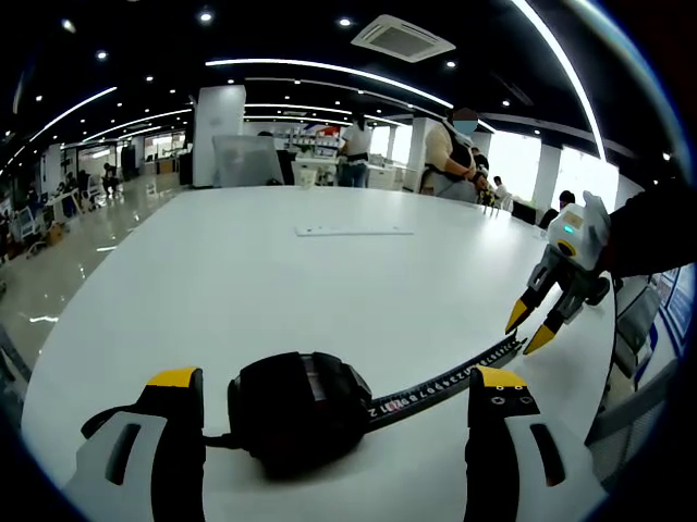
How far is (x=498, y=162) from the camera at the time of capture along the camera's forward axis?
167.02 inches

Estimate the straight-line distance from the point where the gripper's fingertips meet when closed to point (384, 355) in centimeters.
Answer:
13.0

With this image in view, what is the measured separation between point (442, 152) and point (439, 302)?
1.302 metres

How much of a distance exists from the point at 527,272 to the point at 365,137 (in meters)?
2.538

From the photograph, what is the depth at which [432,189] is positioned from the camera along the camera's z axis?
1.392 meters

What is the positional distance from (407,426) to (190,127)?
5388 mm

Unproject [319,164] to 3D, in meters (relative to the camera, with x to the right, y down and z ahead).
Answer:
(-0.325, -1.377, 2.936)

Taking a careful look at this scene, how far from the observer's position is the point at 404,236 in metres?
0.575

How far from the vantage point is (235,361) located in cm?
19.8

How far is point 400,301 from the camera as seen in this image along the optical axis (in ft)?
1.056

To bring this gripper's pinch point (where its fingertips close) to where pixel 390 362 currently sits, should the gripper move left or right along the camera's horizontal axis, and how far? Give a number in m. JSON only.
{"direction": "right", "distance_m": 0.046}

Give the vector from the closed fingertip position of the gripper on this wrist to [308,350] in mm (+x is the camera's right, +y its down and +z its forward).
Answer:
(-40, 30, 112)

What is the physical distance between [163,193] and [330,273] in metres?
4.711

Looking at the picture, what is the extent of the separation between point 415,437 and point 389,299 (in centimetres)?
20.2

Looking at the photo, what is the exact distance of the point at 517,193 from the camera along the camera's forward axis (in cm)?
394.5

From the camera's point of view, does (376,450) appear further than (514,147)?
No

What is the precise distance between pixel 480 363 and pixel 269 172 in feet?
4.284

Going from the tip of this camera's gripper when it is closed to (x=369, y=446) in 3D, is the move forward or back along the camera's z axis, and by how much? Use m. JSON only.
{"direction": "forward", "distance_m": 0.025}

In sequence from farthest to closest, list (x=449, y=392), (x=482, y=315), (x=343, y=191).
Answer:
1. (x=343, y=191)
2. (x=482, y=315)
3. (x=449, y=392)

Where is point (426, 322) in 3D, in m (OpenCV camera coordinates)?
(0.110, 0.076, 0.286)

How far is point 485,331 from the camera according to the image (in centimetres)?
27.4

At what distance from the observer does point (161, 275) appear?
29.4cm

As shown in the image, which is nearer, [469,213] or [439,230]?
[439,230]

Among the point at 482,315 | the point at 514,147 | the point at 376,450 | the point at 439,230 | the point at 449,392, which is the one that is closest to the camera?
the point at 376,450

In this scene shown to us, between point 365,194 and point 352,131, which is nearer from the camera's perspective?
point 365,194

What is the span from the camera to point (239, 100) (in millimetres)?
3249

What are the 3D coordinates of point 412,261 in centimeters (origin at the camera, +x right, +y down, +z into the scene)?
(13.7, -0.8, 44.8)
